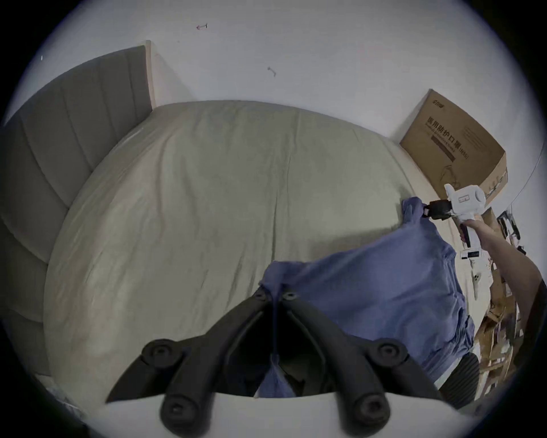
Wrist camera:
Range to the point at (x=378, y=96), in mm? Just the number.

582

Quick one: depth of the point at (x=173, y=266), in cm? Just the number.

20.0

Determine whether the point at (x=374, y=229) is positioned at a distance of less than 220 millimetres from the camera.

No.

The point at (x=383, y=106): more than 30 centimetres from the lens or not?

Yes.

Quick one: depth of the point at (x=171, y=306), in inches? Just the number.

6.7

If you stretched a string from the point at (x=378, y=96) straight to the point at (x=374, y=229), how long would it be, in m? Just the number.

0.812

